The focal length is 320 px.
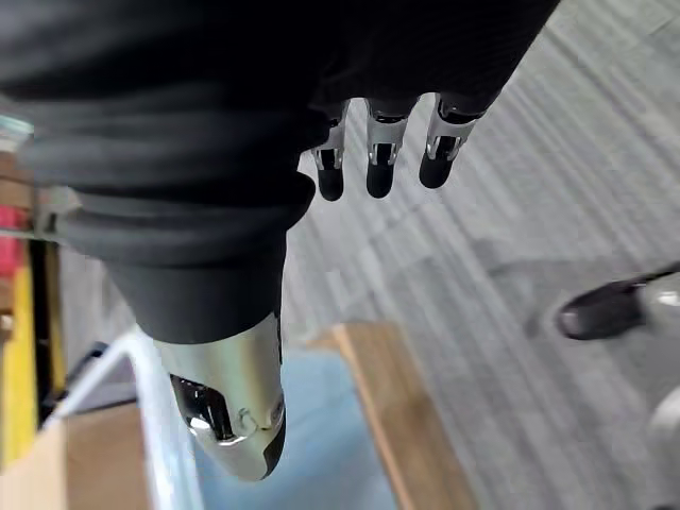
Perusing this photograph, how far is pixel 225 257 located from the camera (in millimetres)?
61

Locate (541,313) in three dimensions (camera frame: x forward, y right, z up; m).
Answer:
(0.536, 0.343, -0.080)

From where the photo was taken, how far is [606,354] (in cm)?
48.7

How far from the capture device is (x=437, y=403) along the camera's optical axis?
24.28 inches

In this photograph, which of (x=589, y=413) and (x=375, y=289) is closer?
(x=589, y=413)

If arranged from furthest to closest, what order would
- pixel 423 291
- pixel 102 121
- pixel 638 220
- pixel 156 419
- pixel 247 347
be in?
pixel 423 291 > pixel 638 220 > pixel 156 419 > pixel 247 347 > pixel 102 121

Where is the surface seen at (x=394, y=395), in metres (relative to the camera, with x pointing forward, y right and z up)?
(0.599, 0.114, -0.241)

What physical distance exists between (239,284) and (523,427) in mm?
636

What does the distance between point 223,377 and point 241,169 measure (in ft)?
0.168

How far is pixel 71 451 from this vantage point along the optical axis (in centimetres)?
24.5

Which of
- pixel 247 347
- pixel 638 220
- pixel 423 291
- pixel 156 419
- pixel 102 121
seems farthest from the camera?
pixel 423 291

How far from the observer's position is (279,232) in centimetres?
6.7

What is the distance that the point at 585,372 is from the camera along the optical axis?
19.64 inches

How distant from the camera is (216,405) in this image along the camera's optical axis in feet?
0.271

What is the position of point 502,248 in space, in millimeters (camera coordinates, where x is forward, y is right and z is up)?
(577, 299, 31)

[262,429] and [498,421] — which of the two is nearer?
[262,429]

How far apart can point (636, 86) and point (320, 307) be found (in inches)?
27.36

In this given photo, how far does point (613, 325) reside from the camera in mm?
479

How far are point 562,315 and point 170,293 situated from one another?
60.5 cm

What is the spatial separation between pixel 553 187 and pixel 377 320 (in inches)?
15.76

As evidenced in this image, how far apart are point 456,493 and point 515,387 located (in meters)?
0.218

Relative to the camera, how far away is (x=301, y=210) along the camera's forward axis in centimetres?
6.8

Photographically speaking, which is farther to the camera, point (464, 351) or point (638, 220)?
point (464, 351)
